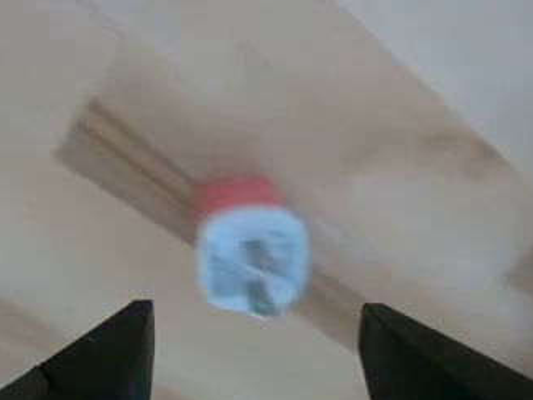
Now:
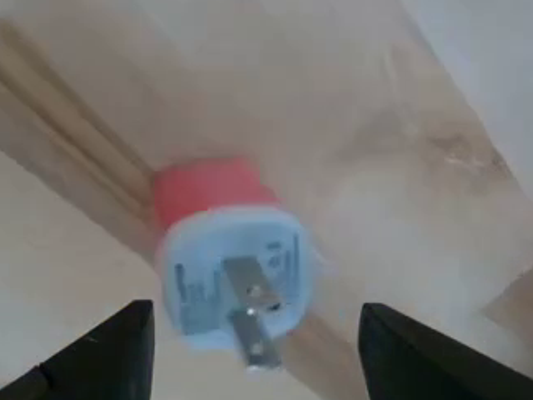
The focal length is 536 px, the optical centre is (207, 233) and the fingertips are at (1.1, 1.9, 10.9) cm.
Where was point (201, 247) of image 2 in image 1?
[224, 237]
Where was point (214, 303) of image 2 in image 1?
[235, 275]
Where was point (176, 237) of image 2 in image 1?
[206, 230]
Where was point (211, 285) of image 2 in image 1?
[232, 263]
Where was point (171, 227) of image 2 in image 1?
[203, 223]
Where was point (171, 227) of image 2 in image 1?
[203, 223]
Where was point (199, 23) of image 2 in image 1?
[230, 83]
